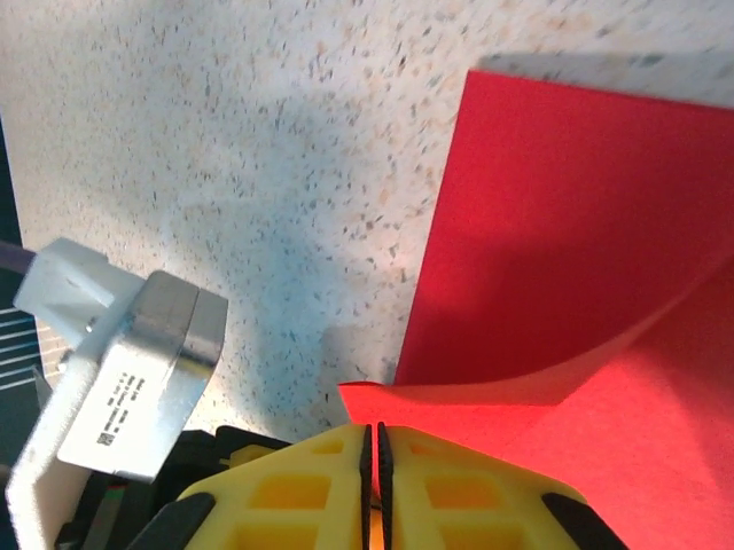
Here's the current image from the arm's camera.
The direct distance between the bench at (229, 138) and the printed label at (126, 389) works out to 13 cm.
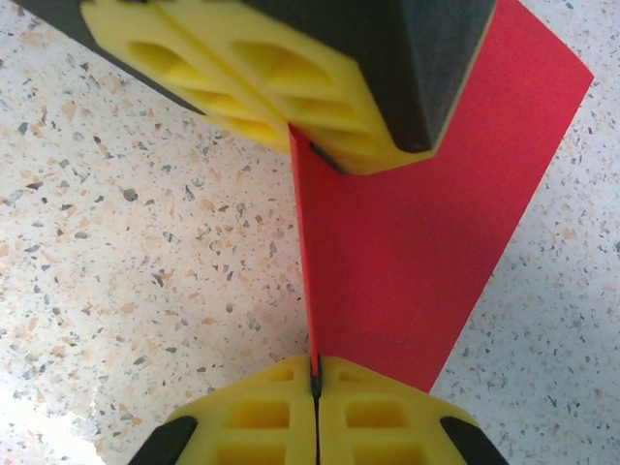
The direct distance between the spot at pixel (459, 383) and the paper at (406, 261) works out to 5 cm.
